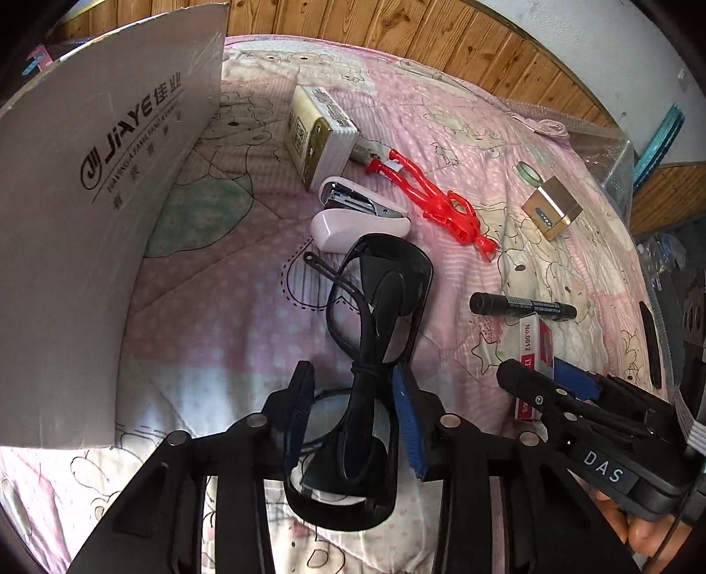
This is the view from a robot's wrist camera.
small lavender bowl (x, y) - not in this picture
